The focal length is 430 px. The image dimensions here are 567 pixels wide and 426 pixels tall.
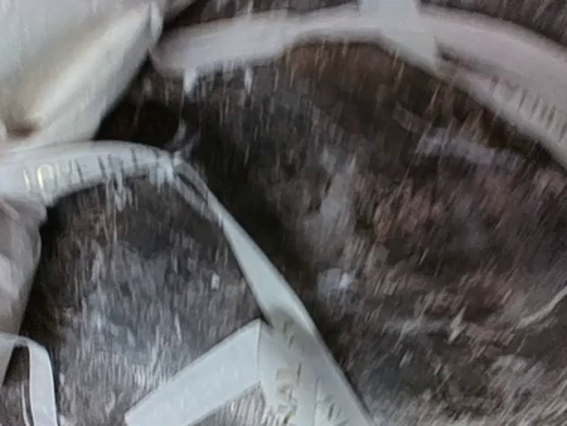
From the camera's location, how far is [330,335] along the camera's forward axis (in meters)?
0.189

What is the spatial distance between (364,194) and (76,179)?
141 millimetres

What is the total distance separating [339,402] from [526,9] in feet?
0.686

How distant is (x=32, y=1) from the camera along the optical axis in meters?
0.135

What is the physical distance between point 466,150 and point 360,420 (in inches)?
5.24

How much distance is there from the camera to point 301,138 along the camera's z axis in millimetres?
195

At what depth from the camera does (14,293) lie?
0.648 feet

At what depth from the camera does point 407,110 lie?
183mm

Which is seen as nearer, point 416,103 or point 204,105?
point 416,103

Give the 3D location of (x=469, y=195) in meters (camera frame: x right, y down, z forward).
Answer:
(0.080, -0.008, 0.176)

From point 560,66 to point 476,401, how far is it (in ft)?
0.523

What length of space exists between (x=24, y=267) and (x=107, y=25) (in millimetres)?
131

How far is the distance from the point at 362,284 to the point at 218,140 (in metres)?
0.095

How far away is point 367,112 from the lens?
18.8cm

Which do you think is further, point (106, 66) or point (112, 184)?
point (112, 184)

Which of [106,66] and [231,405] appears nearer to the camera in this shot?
[106,66]

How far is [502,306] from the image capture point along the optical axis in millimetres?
170

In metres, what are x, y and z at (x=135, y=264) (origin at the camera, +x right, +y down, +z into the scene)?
(-0.077, 0.026, 0.215)

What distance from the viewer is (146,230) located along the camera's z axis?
21.4 cm

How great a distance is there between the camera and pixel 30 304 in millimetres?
236

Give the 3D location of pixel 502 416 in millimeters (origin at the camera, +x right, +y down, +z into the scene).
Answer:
(101, 94, 167)
